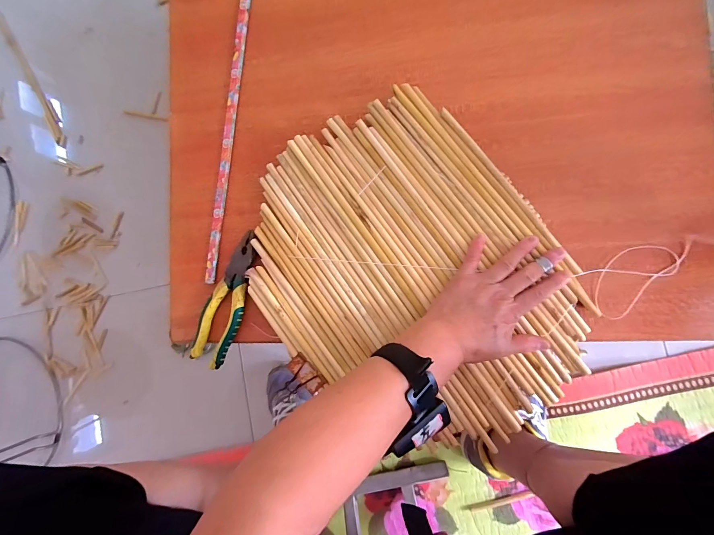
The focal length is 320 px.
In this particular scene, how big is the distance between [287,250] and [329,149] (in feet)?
0.466

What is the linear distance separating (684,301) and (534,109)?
0.932 ft

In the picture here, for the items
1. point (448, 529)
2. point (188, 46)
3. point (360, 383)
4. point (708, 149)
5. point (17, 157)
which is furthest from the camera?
point (17, 157)

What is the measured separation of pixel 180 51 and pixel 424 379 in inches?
21.17

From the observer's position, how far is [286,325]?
1.339 feet

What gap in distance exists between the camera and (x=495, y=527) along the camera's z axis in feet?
1.945

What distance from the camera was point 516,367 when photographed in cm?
37.5

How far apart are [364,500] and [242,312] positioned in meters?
0.473

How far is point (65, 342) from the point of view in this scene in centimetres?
77.5

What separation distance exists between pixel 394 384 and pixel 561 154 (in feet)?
1.141

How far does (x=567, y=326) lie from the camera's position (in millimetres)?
369

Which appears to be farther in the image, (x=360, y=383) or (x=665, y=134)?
(x=665, y=134)

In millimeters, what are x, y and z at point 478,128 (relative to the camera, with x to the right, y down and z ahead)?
(155, -176, 408)

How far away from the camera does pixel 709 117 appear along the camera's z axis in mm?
369

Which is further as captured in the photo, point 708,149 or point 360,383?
point 708,149

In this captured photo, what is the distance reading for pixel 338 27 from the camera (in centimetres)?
44.2

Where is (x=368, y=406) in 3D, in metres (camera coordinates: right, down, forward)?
(0.009, 0.113, 0.262)

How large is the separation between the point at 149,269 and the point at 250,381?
0.367 meters

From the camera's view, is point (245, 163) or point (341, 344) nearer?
point (341, 344)

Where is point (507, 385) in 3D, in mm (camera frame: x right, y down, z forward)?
(177, 138, 377)

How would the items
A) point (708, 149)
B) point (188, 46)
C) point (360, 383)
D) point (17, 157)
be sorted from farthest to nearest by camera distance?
point (17, 157) → point (188, 46) → point (708, 149) → point (360, 383)

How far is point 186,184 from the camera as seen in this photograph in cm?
46.1

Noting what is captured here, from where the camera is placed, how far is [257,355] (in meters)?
0.708
